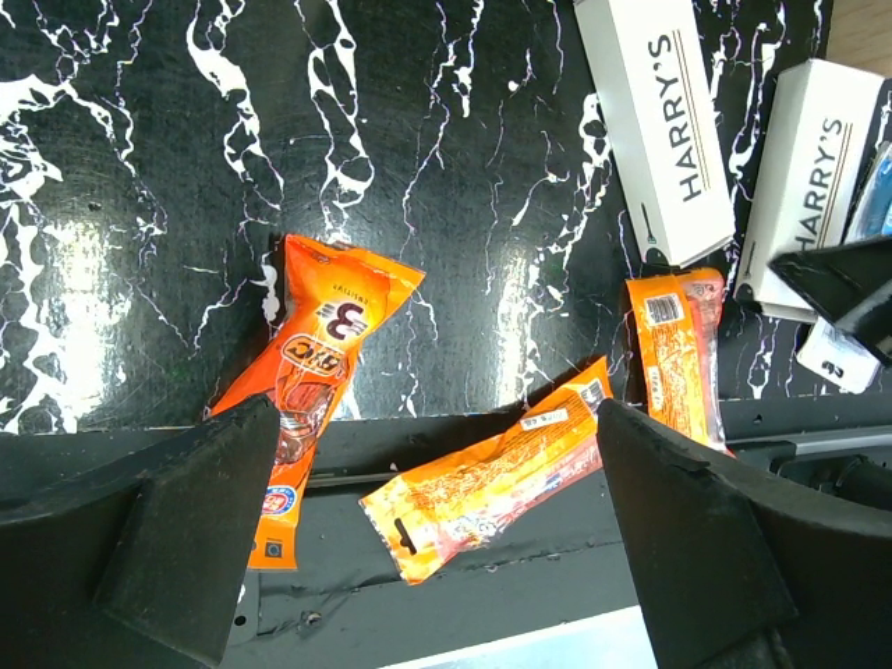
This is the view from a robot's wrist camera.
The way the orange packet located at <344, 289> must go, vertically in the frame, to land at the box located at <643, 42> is up.
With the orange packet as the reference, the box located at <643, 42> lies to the right in the picture.
